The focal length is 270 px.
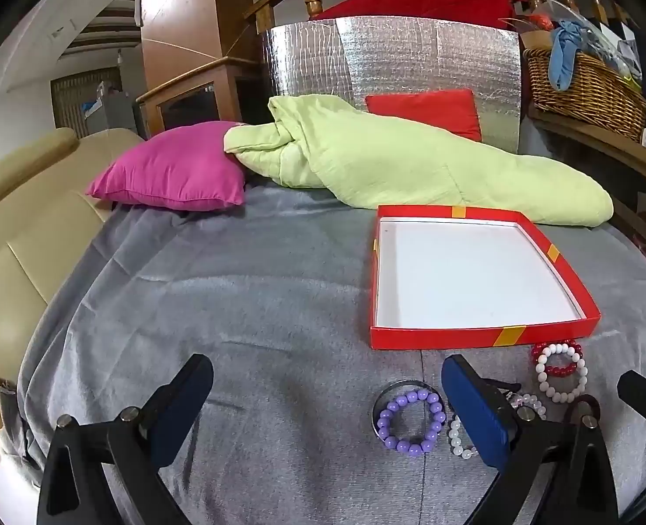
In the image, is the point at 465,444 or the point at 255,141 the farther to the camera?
the point at 255,141

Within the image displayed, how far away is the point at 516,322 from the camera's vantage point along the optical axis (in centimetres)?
22.7

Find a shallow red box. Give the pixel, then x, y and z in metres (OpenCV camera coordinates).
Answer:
[440, 339], at (0.106, 0.068, 0.220)

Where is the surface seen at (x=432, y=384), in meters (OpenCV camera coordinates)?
(0.094, 0.103, 0.199)

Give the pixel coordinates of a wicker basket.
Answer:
(584,84)

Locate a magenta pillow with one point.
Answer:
[173, 171]

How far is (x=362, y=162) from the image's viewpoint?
44.6 cm

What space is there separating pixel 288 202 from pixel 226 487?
0.507m

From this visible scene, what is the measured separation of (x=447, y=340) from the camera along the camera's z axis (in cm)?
21.9

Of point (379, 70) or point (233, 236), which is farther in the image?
point (379, 70)

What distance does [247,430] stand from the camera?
7.26 inches

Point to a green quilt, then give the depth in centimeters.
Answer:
(392,162), 44.1 centimeters

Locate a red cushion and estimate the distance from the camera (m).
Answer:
[427, 110], 0.795 m

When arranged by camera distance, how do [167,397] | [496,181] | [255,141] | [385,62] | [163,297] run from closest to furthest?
[167,397] → [163,297] → [496,181] → [255,141] → [385,62]

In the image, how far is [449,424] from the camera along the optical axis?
166 millimetres

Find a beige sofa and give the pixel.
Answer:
(15, 241)

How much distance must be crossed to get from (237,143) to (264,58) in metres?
0.678

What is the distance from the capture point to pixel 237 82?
78.1cm

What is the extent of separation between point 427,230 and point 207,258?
36.1 centimetres

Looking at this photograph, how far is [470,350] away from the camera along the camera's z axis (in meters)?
0.218

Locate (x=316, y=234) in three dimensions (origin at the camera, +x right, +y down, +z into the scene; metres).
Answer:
(-0.011, -0.045, 0.433)

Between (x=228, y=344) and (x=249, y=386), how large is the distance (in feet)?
0.205

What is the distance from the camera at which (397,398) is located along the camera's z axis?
0.191 meters
